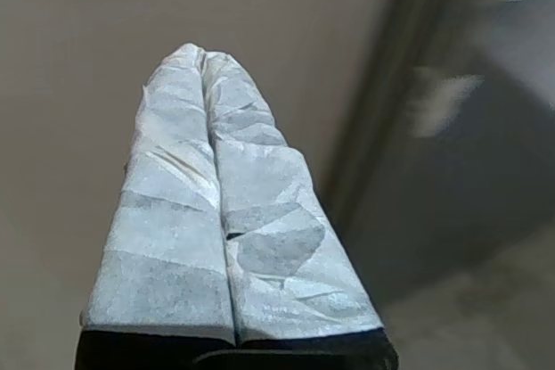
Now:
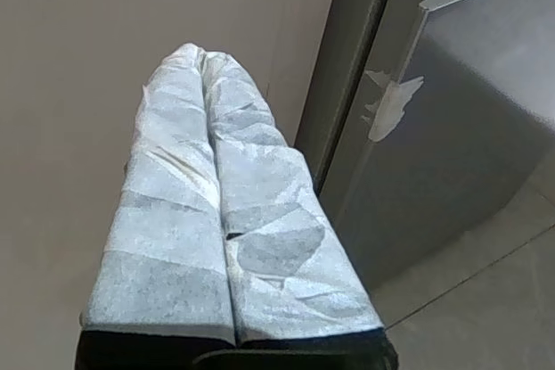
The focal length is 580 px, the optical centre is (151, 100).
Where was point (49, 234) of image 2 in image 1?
[98, 203]
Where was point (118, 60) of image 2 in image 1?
[177, 38]
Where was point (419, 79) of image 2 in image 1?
[475, 78]
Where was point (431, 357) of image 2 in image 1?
[461, 366]
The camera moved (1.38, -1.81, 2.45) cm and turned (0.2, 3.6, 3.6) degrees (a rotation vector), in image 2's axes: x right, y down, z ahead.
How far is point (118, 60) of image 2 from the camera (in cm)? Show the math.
Match in image 1: (177, 38)
Lens distortion: small
Corrected for the turn = (177, 38) rotated by (-0.2, -3.6, -3.6) degrees = (137, 40)
Disparity in y = 40 − 60 = -20 px
Pixels from centre = 40 − 100 = -60 px
Depth = (focal length × move down − pixels from centre × move ahead) ÷ disparity = (580 × (-1.81) − (-60) × 2.45) ÷ (-20) = (-1049.8 − (-147)) ÷ (-20) = -902.8 ÷ (-20) = 45.1 cm
